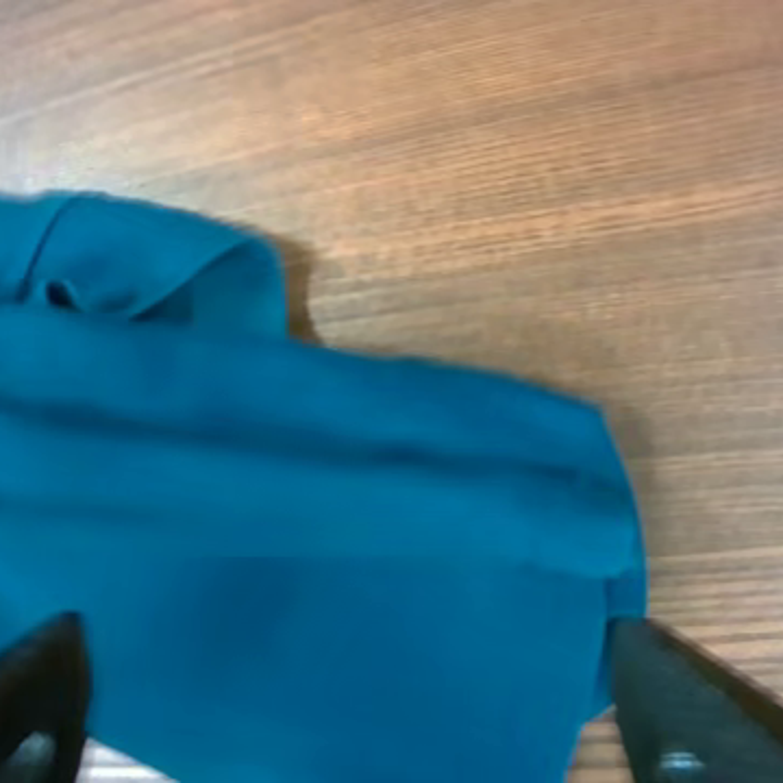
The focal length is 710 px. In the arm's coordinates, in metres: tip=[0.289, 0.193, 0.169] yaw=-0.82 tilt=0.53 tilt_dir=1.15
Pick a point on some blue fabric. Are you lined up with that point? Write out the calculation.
Blue fabric: at (16, 427)
Where the gripper would land: (466, 516)
Gap right in the picture ≈ -0.178 m
Gap up in the picture ≈ 0.029 m
Picture right, in the arm's axes = (cos(yaw), sin(yaw)) = (cos(-0.82), sin(-0.82)) = (0.682, -0.731)
Picture up, in the arm's axes = (-sin(yaw), cos(yaw)) = (0.731, 0.682)
Move = gap right · picture right + gap up · picture up = -0.178 · (0.682, -0.731) + 0.029 · (0.731, 0.682) = (-0.100, 0.150) m
New position = tip + move = (0.289, 0.193) + (-0.100, 0.150) = (0.189, 0.343) m
Length of the move = √((-0.100)² + 0.150²) = 0.180 m
Lined up (within 0.02 m)? 0.180 ≥ 0.02, so no
